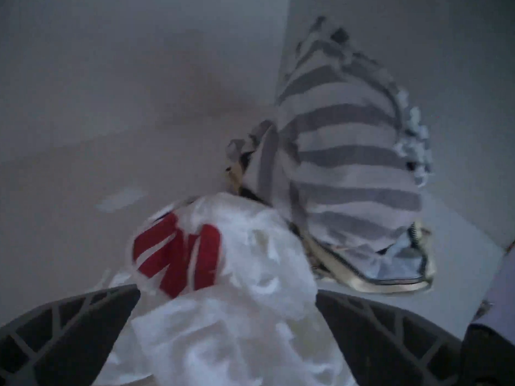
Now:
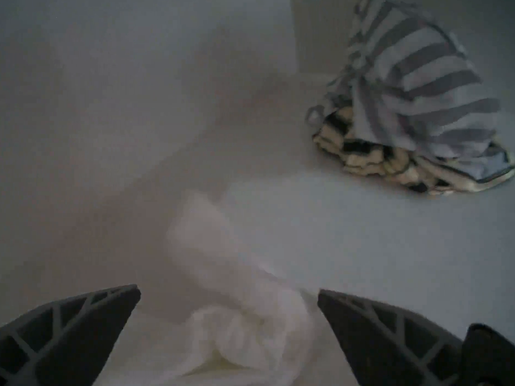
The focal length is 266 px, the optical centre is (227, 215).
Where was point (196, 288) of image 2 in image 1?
[20, 278]
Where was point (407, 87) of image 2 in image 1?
[302, 147]
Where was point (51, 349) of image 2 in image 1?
on the gripper
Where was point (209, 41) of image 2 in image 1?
[177, 39]
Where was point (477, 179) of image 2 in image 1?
[368, 278]
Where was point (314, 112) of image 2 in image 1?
[233, 145]
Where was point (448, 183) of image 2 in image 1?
[329, 270]
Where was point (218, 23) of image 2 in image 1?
[194, 25]
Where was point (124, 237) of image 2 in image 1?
[2, 200]
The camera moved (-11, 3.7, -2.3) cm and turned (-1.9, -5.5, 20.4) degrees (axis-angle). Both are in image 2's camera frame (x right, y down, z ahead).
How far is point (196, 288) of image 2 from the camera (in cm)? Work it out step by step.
In image 1: (20, 278)
Lens distortion: too large to triangulate
Depth ≈ 27.0 cm
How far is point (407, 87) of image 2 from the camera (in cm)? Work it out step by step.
In image 1: (302, 147)
Lens distortion: too large to triangulate
Depth ≈ 21.6 cm
